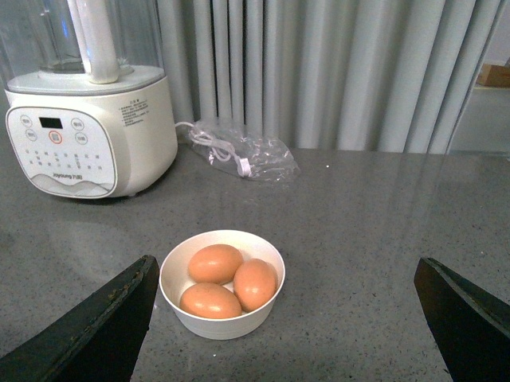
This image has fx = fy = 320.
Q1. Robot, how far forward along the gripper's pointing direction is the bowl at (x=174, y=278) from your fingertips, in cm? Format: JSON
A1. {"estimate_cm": 15.9}

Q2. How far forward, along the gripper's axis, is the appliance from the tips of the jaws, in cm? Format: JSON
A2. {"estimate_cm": 31.8}

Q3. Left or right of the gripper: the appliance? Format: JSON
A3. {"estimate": "left"}

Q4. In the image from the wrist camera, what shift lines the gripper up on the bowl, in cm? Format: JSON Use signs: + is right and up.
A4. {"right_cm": -9.1, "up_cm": -16.4}

